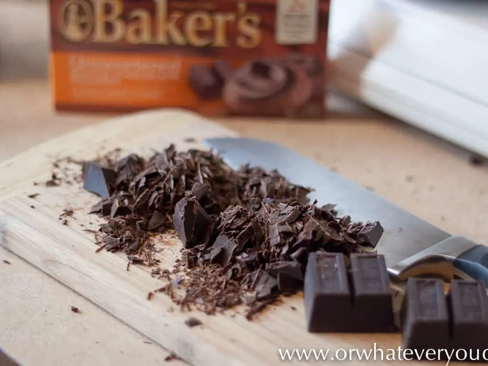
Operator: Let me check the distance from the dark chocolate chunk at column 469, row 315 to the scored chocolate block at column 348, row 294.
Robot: 0.047 m
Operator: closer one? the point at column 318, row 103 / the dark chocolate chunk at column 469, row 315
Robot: the dark chocolate chunk at column 469, row 315
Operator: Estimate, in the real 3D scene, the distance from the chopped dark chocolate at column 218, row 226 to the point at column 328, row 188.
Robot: 0.068 m
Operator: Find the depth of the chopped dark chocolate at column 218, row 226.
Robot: 0.509 m
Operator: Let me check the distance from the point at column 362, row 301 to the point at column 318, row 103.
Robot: 0.228 m
